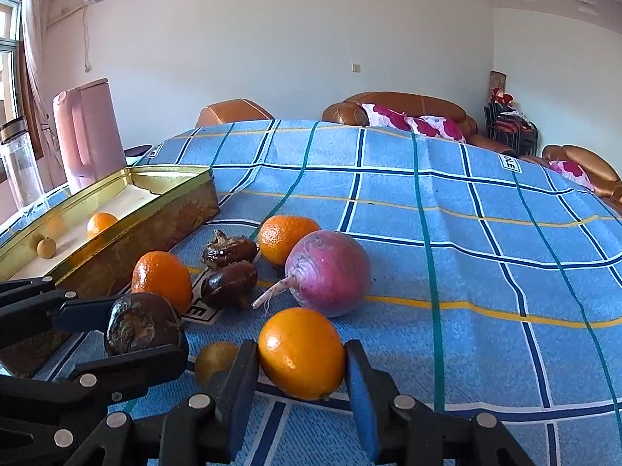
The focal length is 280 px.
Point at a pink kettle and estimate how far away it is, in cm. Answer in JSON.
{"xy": [92, 150], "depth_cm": 37.5}
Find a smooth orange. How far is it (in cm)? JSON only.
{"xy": [301, 349], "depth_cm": 10.3}
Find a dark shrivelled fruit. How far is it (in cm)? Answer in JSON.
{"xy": [143, 320], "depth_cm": 11.8}
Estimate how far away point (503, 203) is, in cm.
28.0
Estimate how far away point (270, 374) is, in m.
0.11
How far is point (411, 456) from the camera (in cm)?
5.5
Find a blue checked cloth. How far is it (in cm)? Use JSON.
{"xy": [516, 299], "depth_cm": 17.1}
